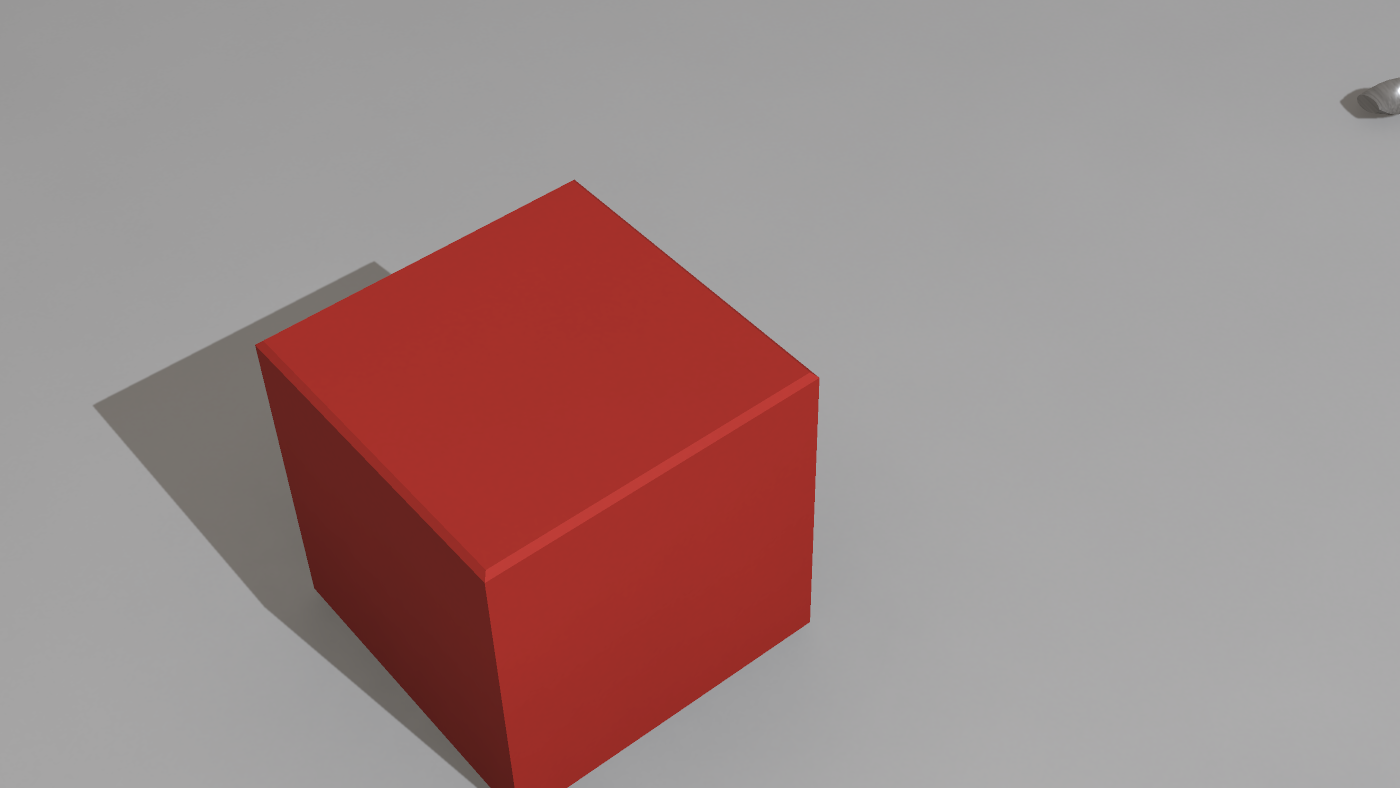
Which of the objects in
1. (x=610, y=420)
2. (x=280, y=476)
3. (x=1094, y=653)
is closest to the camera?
(x=610, y=420)

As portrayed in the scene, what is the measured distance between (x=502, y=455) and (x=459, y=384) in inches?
0.54

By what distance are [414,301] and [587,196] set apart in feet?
0.100

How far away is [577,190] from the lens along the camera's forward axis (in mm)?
277

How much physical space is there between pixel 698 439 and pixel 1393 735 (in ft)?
0.354

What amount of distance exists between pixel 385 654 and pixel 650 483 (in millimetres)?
60

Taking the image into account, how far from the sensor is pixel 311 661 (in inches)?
11.21

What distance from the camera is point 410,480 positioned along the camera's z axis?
0.239 m

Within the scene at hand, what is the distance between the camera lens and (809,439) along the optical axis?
259 millimetres

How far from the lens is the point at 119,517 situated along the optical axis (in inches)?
11.99

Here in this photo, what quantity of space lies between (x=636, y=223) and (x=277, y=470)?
0.080m

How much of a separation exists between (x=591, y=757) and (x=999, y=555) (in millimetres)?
70

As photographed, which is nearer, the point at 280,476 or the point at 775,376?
the point at 775,376

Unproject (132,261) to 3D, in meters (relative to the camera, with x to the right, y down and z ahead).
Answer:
(-0.098, -0.023, 0.346)

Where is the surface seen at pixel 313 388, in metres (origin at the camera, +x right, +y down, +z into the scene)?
(-0.049, -0.001, 0.251)

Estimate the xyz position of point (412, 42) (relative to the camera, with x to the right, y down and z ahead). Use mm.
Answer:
(-56, -69, 390)

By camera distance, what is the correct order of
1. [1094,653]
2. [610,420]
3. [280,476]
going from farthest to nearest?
[280,476] → [1094,653] → [610,420]

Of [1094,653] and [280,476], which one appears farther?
[280,476]

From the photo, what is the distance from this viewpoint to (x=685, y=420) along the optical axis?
246mm

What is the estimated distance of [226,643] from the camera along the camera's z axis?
287mm

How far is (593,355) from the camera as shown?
0.254m

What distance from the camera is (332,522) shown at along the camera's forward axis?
26.8 centimetres
